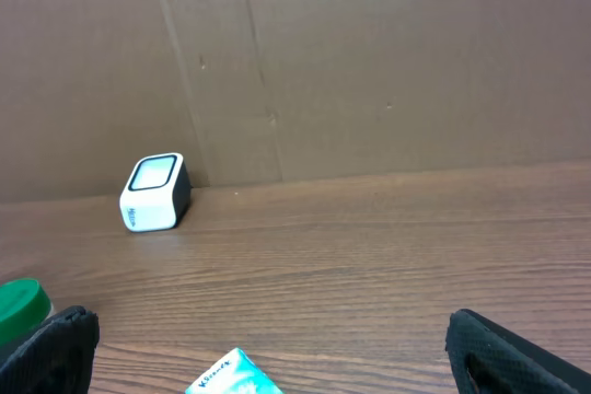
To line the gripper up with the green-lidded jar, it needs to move 0.23 metres to the left.
